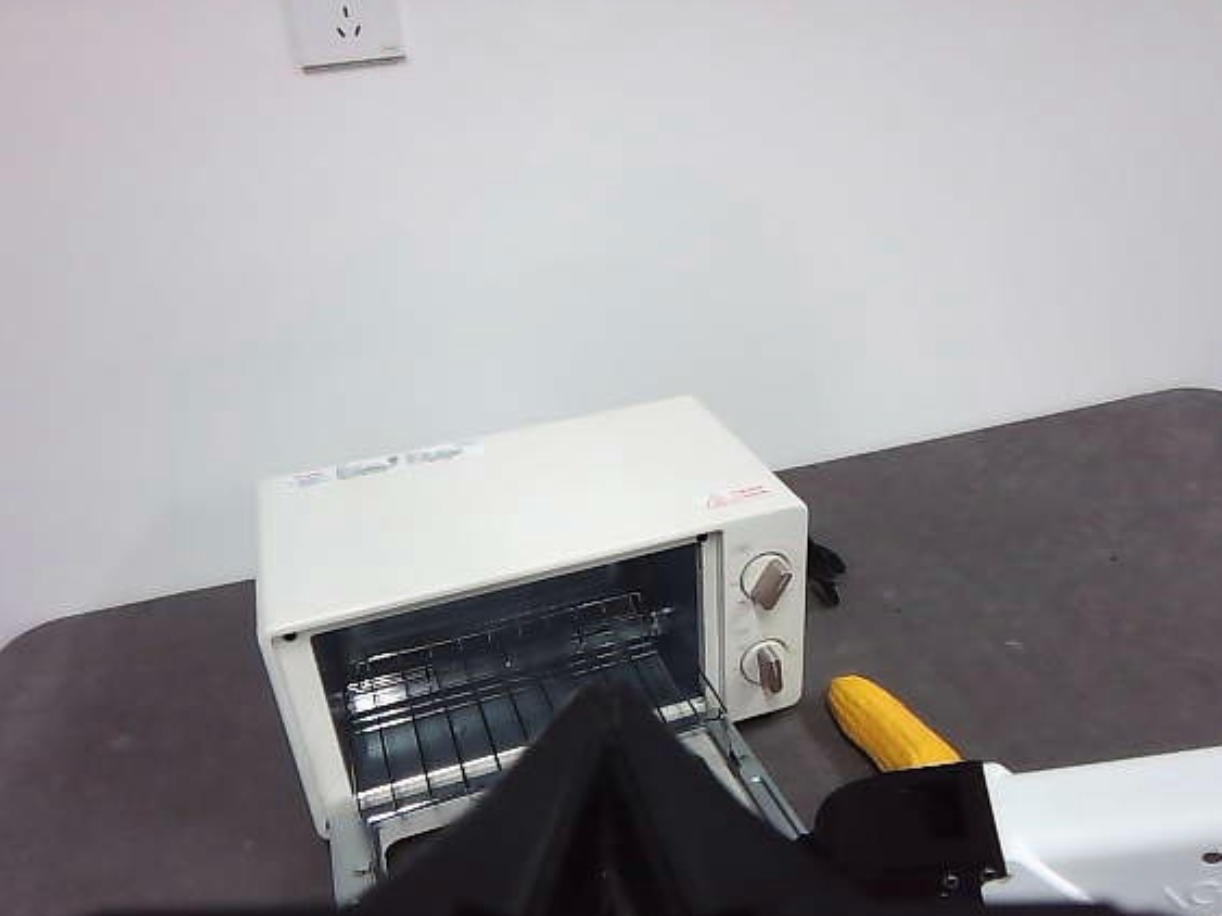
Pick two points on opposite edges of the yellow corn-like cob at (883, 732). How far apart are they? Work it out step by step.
True size ≈ 4.2 cm
Endpoints: (867, 752), (905, 708)
Size in the image = √((905 − 867)² + (752 − 708)²) = 58 px
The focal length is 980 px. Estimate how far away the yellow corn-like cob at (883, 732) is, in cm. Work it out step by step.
Depth = focal length × true size / size in the image = 980 × 4.2 / 58 = 71.0 cm
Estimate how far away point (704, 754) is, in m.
0.717
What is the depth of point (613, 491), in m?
0.688
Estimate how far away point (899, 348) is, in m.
1.093
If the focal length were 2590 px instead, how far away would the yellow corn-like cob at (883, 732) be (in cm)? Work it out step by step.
Depth = focal length × true size / size in the image = 2590 × 4.2 / 58 = 187.6 cm
